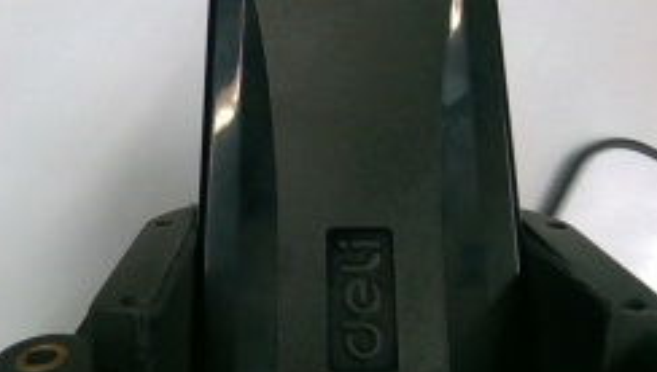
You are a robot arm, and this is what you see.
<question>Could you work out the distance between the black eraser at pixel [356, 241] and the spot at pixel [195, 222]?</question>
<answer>2.6 centimetres</answer>
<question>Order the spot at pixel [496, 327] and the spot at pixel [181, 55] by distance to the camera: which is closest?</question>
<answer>the spot at pixel [496, 327]</answer>
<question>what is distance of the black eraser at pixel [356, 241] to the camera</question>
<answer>7.9 centimetres</answer>
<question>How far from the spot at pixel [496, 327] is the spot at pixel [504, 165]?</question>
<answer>2.3 centimetres</answer>
